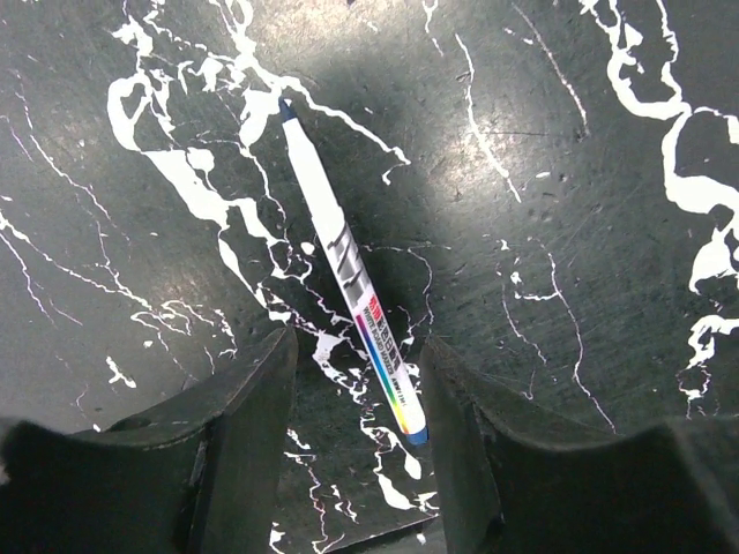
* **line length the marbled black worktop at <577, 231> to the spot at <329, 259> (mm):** 84
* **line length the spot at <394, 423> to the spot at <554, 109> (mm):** 129
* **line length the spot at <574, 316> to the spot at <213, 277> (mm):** 131
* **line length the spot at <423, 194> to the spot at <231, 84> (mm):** 66
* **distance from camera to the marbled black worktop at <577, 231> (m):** 0.152
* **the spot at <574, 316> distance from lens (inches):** 6.5
